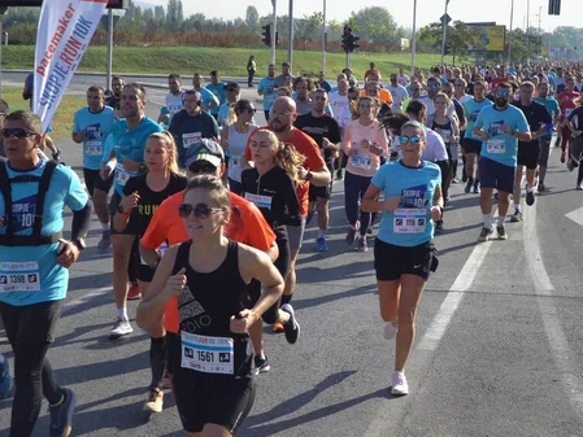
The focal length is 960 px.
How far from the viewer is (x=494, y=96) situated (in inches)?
519

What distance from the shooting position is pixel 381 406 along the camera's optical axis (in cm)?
637

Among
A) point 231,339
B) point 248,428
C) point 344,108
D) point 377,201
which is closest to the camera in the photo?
point 231,339

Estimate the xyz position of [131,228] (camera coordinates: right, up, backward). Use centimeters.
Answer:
(-119, -8, -723)

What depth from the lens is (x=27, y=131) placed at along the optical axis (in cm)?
533

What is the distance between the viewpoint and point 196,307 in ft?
14.7

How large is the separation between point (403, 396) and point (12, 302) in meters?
2.72

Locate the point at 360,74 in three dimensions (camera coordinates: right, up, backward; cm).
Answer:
(543, 1136, -7594)

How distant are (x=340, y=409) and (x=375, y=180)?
1700 millimetres

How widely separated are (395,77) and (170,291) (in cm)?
1946

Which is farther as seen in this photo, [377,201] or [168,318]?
[377,201]

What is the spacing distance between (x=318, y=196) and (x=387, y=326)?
4123 millimetres

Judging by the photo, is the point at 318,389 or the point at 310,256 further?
the point at 310,256

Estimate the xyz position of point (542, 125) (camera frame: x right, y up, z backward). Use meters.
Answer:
(3.64, 1.36, -13.91)

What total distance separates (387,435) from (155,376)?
1.53 meters

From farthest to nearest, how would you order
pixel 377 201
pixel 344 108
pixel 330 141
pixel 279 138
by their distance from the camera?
pixel 344 108, pixel 330 141, pixel 279 138, pixel 377 201

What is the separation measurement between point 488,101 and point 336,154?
5257 mm

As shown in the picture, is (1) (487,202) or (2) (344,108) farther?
(2) (344,108)

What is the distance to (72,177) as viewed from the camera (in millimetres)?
5623

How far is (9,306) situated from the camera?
17.6 feet

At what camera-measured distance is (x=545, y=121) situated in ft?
45.7

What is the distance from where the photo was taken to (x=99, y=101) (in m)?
11.6

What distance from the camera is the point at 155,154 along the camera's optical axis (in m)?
6.59
